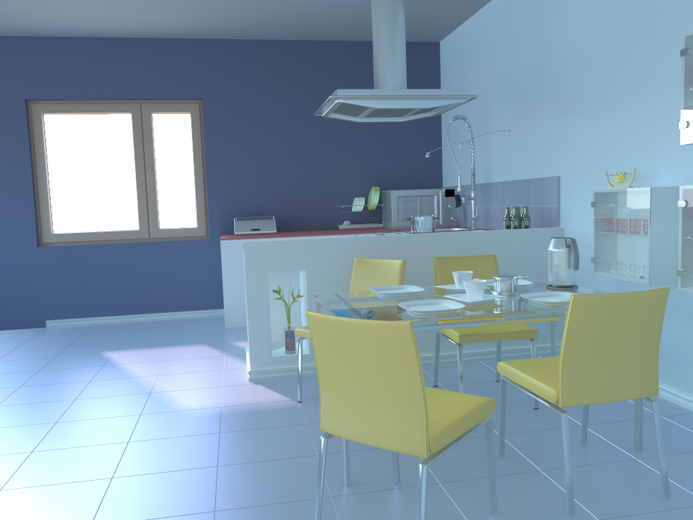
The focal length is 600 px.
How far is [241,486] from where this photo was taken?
2.15m

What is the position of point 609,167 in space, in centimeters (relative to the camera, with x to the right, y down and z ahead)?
(143, -50, 326)

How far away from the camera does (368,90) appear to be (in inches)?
136

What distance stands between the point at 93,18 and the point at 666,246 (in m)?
4.34

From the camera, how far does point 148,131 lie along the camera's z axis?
5.36 meters

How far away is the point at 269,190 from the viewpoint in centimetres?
556

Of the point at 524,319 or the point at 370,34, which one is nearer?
the point at 524,319

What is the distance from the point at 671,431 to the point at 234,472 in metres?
1.80

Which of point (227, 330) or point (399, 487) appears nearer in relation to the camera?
point (399, 487)

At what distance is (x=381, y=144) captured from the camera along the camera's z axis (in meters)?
5.71

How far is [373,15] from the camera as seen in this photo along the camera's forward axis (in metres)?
3.71

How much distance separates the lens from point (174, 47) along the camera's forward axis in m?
5.30

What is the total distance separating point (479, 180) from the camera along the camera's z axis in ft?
16.4

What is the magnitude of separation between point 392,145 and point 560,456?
391cm

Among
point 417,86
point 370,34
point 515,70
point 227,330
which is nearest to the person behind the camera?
point 515,70

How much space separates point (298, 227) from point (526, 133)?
2324mm

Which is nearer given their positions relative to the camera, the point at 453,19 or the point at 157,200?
the point at 453,19

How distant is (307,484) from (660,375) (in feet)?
6.16

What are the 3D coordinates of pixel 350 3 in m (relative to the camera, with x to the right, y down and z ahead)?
(0.03, -1.94, 4.54)

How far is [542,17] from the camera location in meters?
3.86

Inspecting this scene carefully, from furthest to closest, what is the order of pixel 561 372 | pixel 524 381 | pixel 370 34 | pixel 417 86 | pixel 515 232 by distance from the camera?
1. pixel 417 86
2. pixel 370 34
3. pixel 515 232
4. pixel 524 381
5. pixel 561 372

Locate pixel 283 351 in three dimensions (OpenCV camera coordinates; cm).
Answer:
(-38, 55, 360)

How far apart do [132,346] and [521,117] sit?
10.7ft
